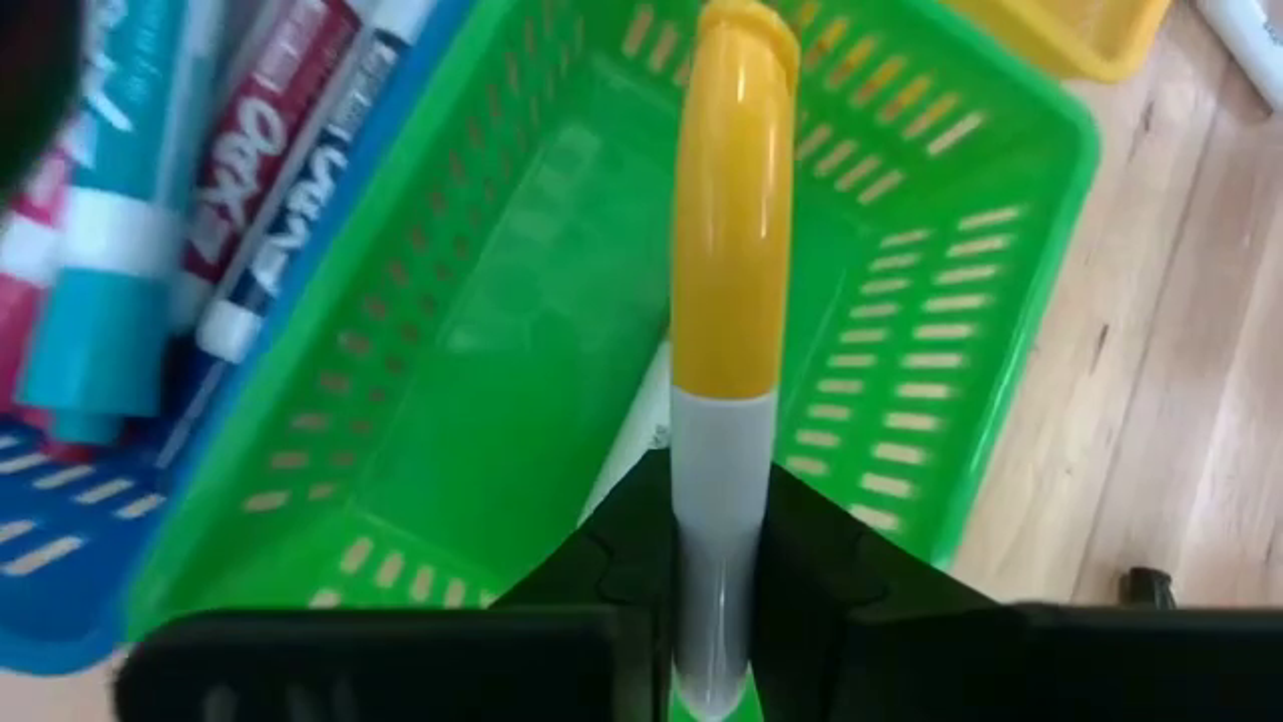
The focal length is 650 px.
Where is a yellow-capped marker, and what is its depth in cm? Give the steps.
Position in the image: (732, 203)
Edges: (672, 356), (780, 362)
Size in pixels = √((780 − 672)² + (362 − 356)²) = 108 px
True size ≈ 1.2 cm
Depth = focal length × true size ÷ size in pixels = 650 × 1.2 ÷ 108 = 7.2 cm
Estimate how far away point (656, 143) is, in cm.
16.3
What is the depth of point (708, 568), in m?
0.079
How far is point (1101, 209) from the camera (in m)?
0.199
